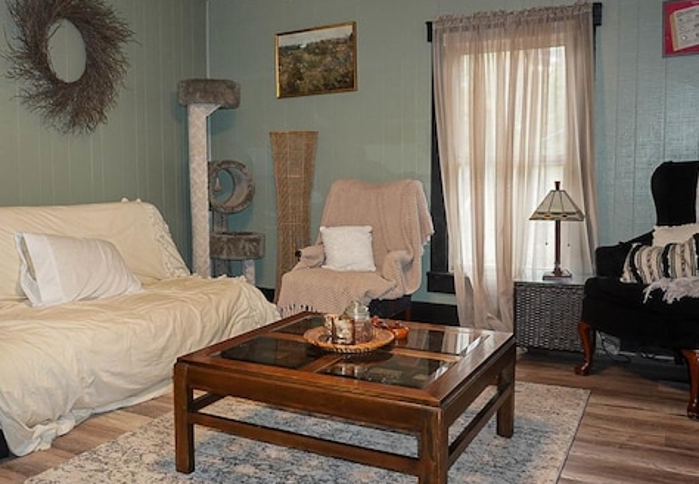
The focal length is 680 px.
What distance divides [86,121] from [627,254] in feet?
10.7

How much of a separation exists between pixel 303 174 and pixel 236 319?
1.62 m

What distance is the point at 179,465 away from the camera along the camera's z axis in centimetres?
240

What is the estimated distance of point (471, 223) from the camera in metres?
4.54

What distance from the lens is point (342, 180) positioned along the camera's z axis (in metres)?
4.67

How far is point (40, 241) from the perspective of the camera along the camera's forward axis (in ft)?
10.7

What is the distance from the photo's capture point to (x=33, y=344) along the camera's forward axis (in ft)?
8.54

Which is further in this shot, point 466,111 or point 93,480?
point 466,111

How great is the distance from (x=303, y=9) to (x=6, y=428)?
3612mm

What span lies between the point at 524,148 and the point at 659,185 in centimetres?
82

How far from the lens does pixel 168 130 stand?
4.94 metres

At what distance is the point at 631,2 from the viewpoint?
13.4ft

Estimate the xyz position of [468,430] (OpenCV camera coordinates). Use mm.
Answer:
(382, 608, 2246)

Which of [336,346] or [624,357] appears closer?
[336,346]

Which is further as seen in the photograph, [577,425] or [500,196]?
[500,196]

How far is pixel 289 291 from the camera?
13.5 feet

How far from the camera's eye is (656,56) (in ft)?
13.3

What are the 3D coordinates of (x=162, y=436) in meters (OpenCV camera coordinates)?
(-0.76, 0.79, 2.75)

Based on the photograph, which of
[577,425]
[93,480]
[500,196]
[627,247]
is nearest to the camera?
[93,480]

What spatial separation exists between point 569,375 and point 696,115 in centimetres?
167

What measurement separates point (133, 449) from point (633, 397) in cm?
230

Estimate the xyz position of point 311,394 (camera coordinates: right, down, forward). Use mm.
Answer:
(-118, 473, 2117)

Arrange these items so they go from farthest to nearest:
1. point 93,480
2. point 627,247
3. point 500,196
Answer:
point 500,196 > point 627,247 > point 93,480
